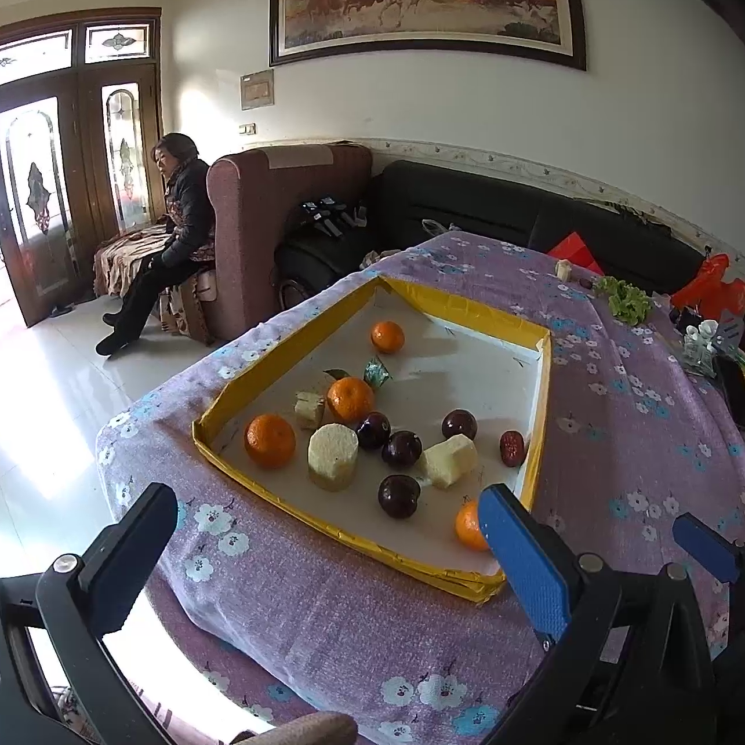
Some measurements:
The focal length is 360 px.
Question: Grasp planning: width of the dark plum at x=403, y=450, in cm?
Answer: 2.6 cm

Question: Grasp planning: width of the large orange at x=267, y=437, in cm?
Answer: 3.5 cm

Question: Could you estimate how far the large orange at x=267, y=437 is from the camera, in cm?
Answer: 23.7 cm

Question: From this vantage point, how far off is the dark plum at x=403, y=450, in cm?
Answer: 24.1 cm

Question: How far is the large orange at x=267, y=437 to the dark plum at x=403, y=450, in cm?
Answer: 9.4 cm

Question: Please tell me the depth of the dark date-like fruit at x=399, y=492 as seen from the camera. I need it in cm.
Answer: 21.3 cm

